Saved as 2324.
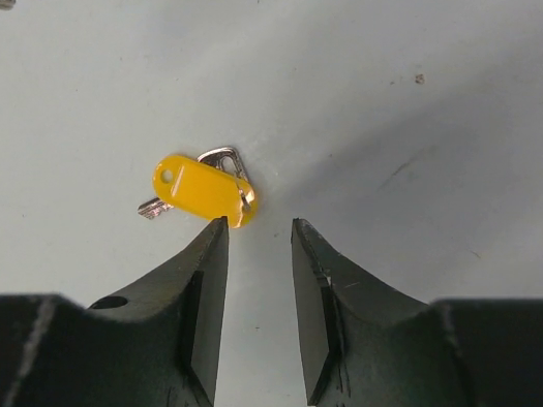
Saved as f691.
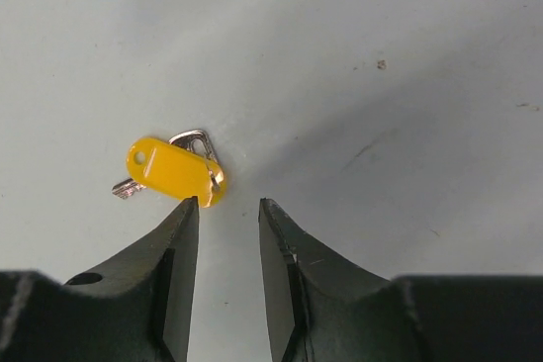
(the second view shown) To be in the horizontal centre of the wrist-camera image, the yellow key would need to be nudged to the right.
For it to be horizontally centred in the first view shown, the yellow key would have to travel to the right.
